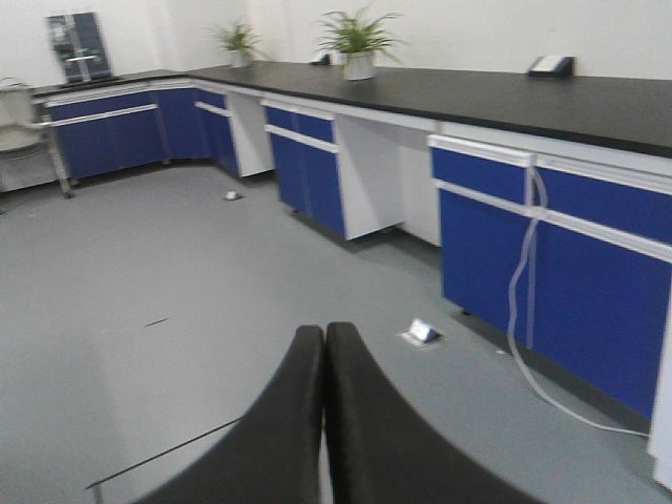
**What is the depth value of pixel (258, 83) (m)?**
approx. 2.800 metres

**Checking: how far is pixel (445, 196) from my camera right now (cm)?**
approx. 164.8 centimetres

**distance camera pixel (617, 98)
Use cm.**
approx. 143.3 centimetres

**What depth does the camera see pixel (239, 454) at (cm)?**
approx. 6.9 centimetres

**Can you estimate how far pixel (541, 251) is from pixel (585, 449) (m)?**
approx. 0.496 metres

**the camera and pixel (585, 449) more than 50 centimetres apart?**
yes

